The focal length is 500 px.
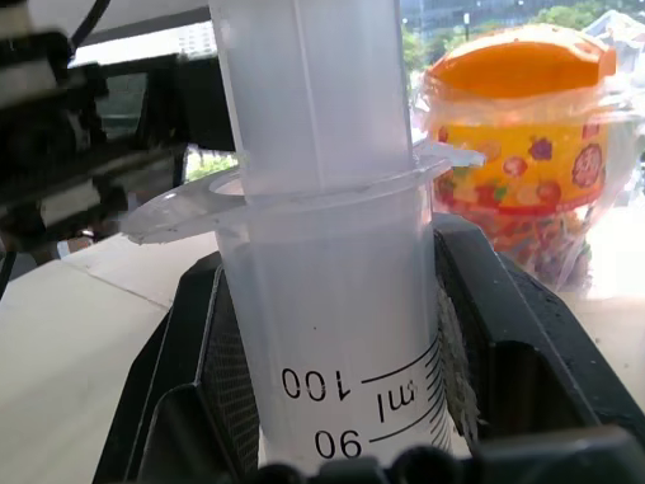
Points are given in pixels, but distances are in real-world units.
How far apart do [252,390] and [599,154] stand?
30.7 centimetres

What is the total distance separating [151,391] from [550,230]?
1.053 feet

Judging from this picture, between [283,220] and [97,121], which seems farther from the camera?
[97,121]

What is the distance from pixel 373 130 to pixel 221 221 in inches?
1.01

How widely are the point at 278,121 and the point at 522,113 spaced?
0.274 meters

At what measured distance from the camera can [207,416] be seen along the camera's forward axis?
6.4 centimetres

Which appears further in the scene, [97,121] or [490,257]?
[97,121]

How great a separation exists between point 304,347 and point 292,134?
31mm

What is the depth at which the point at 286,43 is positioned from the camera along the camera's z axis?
66 millimetres

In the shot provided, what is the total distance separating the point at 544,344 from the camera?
6.3cm

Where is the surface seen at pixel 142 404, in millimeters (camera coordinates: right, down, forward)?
(-22, 20, 60)

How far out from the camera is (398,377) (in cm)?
7.9

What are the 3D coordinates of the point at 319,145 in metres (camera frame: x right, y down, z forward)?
(-0.001, -0.013, 0.069)

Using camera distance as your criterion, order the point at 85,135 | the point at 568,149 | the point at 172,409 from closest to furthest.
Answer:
the point at 172,409, the point at 85,135, the point at 568,149

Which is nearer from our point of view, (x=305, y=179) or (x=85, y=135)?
(x=305, y=179)

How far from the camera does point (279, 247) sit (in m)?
0.071

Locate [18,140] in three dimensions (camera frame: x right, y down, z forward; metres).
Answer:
(-0.082, -0.028, 0.128)

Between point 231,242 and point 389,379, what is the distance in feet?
0.106

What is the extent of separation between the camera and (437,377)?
84mm

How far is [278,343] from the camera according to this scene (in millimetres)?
76

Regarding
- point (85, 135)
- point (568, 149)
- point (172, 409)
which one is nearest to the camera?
point (172, 409)

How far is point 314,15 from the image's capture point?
6.5 cm

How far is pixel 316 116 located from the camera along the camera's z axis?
0.068 metres
